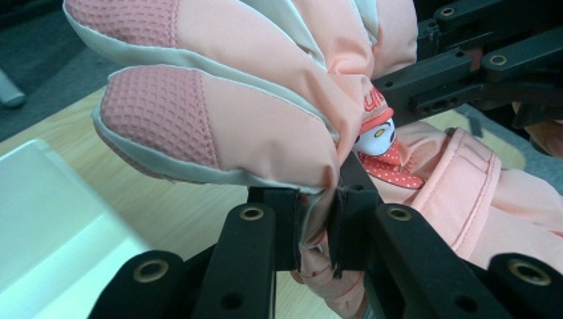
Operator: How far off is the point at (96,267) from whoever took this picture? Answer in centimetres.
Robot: 31.5 centimetres
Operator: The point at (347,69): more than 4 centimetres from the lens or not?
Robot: yes
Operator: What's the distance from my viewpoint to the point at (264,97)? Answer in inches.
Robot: 2.9 inches
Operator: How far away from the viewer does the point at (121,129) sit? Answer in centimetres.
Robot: 6.7 centimetres
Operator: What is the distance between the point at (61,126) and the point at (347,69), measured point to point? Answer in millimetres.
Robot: 461 millimetres
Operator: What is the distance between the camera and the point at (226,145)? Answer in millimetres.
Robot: 72 millimetres
